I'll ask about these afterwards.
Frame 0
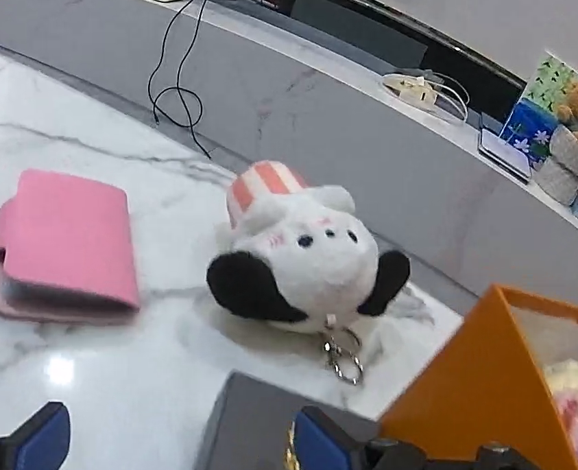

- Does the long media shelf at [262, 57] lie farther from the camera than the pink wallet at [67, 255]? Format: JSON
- {"value": true}
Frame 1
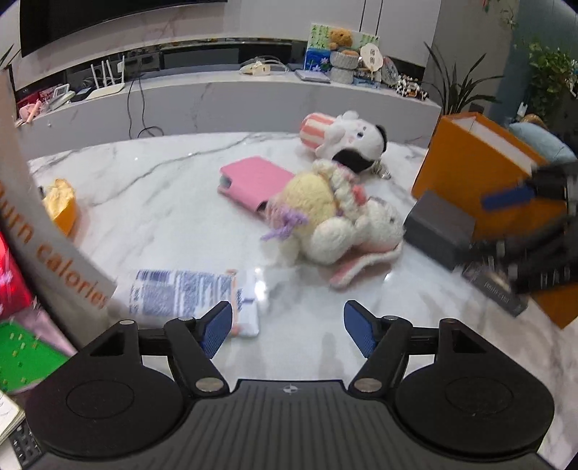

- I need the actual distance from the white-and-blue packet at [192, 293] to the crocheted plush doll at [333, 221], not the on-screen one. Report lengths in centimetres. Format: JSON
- {"value_cm": 11.4}
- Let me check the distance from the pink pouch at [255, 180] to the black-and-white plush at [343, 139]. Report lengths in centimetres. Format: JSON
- {"value_cm": 12.4}
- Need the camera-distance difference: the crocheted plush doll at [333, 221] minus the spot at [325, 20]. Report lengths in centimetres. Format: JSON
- {"value_cm": -84.4}
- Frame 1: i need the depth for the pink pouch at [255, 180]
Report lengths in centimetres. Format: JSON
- {"value_cm": 27.5}
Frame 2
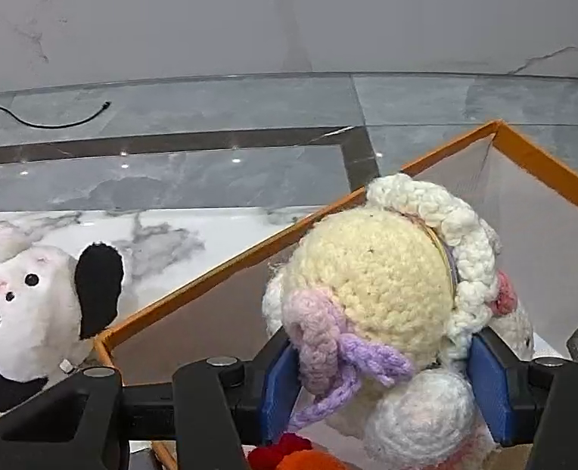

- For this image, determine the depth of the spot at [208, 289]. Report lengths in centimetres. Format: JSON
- {"value_cm": 20.1}
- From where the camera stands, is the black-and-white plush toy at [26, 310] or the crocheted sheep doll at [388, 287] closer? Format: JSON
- {"value": "crocheted sheep doll"}
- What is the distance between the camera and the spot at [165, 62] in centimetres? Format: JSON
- {"value_cm": 117.7}
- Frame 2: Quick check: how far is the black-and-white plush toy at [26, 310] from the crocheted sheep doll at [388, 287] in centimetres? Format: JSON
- {"value_cm": 19.2}
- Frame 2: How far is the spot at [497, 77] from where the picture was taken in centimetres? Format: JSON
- {"value_cm": 125.9}
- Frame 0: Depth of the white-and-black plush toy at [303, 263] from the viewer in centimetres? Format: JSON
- {"value_cm": 25.6}
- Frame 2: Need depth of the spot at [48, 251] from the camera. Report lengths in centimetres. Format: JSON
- {"value_cm": 27.5}
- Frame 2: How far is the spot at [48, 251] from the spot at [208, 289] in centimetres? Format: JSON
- {"value_cm": 12.2}
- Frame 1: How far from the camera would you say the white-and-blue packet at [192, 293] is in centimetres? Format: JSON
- {"value_cm": 18.3}
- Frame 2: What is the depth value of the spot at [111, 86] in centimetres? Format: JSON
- {"value_cm": 120.5}
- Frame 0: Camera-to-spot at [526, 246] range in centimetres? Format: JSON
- {"value_cm": 114.6}
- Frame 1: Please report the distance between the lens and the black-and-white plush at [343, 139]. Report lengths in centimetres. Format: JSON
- {"value_cm": 30.9}
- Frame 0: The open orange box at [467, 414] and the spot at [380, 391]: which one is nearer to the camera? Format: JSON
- {"value": "open orange box at [467, 414]"}
